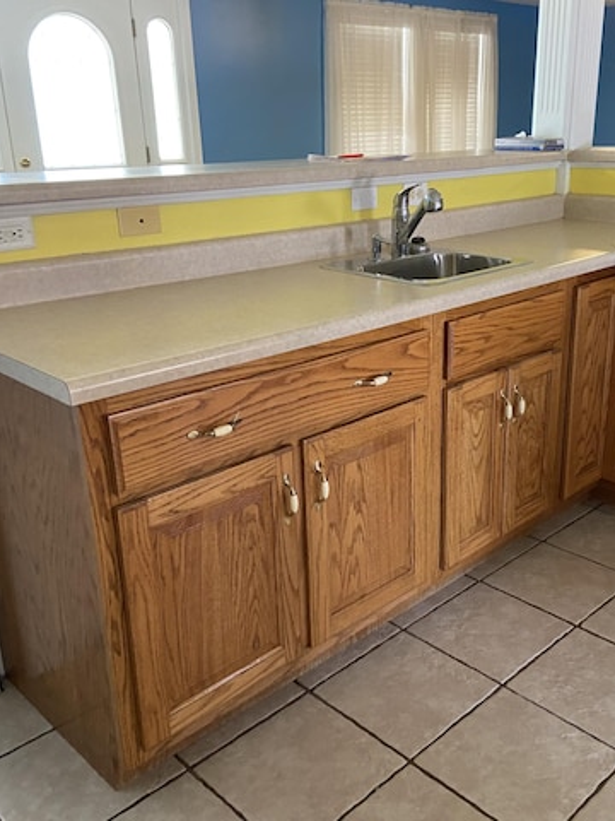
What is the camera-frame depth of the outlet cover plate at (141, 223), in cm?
192.9
